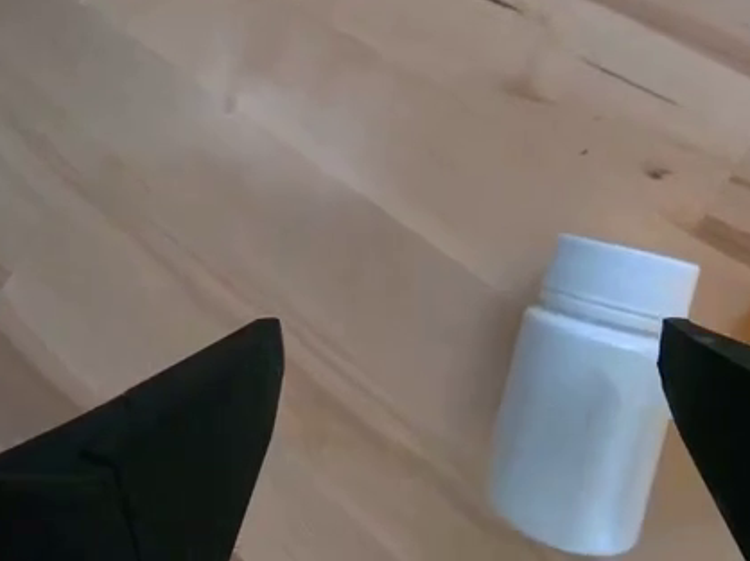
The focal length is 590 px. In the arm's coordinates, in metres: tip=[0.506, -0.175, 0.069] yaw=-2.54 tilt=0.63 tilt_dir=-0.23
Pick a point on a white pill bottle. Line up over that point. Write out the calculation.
White pill bottle: pixel (591, 388)
Spot straight below the gripper: (533, 328)
Error right in the picture ≈ 0.015 m
Error up in the picture ≈ -0.012 m
Picture right, in the arm's axes = (cos(yaw), sin(yaw)) = (cos(-2.54), sin(-2.54)) = (-0.824, -0.566)
Picture up, in the arm's axes = (-sin(yaw), cos(yaw)) = (0.566, -0.824)
Move = error right · picture right + error up · picture up = 0.015 · (-0.824, -0.566) + (-0.012) · (0.566, -0.824) = (-0.019, 0.001) m
New position = tip + move = (0.506, -0.175) + (-0.019, 0.001) = (0.487, -0.174) m
Distance to move = √((-0.019)² + 0.001²) = 0.019 m
Lined up already (within 0.02 m)? 0.019 < 0.02, so yes
